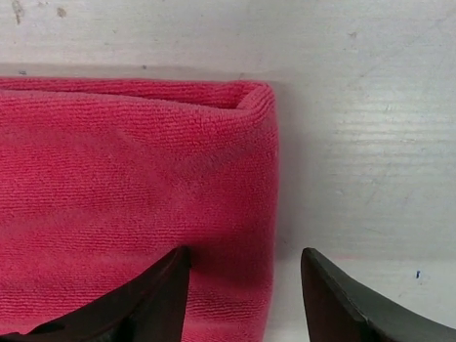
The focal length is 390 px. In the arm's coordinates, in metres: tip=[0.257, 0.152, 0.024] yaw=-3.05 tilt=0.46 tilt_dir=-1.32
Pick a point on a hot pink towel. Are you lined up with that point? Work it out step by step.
Hot pink towel: pixel (65, 183)
Going straight down, the gripper lands at: (244, 255)
Gap right in the picture: about -0.069 m
Gap up in the picture: about 0.026 m
Picture right, in the arm's axes = (cos(yaw), sin(yaw)) = (cos(-3.05), sin(-3.05)) = (-0.996, -0.091)
Picture up, in the arm's axes = (-sin(yaw), cos(yaw)) = (0.091, -0.996)
Move = gap right * picture right + gap up * picture up = -0.069 * (-0.996, -0.091) + 0.026 * (0.091, -0.996) = (0.071, -0.020) m
Goal = tip + move = (0.257, 0.152) + (0.071, -0.020) = (0.328, 0.132) m
Length of the move = sqrt(0.071^2 + (-0.020)^2) = 0.074 m
Lined up (within 0.02 m)? 0.074 >= 0.02, so no
